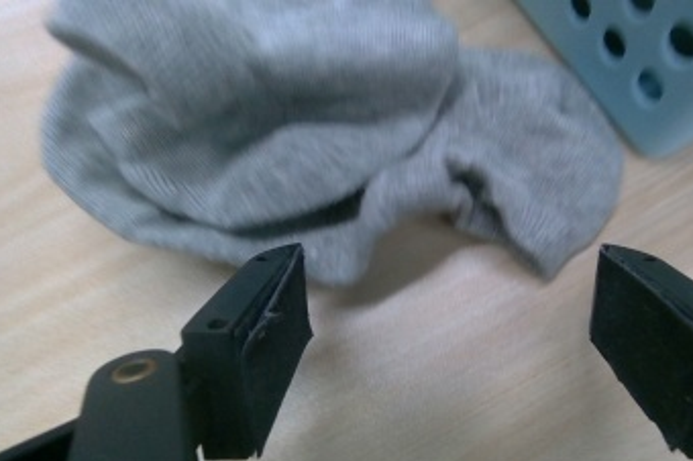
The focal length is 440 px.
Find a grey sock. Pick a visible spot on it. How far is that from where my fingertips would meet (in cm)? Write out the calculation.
Where the fingertips would meet: at (445, 274), depth: about 11.4 cm
Grey sock: at (282, 131), depth: about 10.8 cm
Forward = object depth - fingertip depth = 10.8 - 11.4 = -0.6 cm
Right of the fingertips: about -4.0 cm
Down from the fingertips: about -3.5 cm
Straight-line distance = sqrt(forward^2 + right^2 + down^2) = sqrt((-0.6)^2 + (-4.0)^2 + (-3.5)^2) = 5.3 cm
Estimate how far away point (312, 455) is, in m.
0.107
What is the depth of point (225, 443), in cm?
6.6
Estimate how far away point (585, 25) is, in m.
0.122
